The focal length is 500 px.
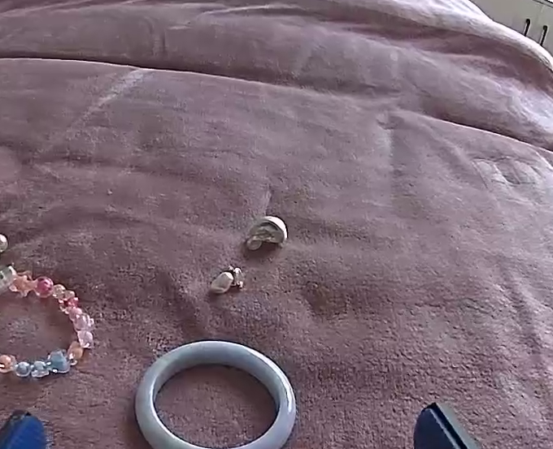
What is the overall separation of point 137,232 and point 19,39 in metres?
0.424

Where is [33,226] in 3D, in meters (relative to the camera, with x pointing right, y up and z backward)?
(-0.155, 0.001, -0.294)

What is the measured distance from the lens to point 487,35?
0.689 meters

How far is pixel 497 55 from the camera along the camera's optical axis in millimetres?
667

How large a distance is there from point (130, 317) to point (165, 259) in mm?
44

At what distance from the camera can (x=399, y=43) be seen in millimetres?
643

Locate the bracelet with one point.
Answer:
(24, 325)

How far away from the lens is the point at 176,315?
10.18 inches

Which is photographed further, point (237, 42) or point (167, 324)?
point (237, 42)

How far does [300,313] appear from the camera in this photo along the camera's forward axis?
0.271m

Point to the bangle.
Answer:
(215, 407)

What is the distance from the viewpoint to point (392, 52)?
1.974 feet

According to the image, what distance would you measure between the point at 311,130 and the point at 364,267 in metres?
0.182

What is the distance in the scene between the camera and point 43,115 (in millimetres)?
411

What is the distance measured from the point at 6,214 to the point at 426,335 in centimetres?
27.5

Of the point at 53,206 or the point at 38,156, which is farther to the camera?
the point at 38,156

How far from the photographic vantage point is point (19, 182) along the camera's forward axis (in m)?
0.334

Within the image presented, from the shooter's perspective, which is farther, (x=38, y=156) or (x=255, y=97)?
(x=255, y=97)

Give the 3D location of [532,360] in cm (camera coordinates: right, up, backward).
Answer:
(14.7, -7.3, -25.0)
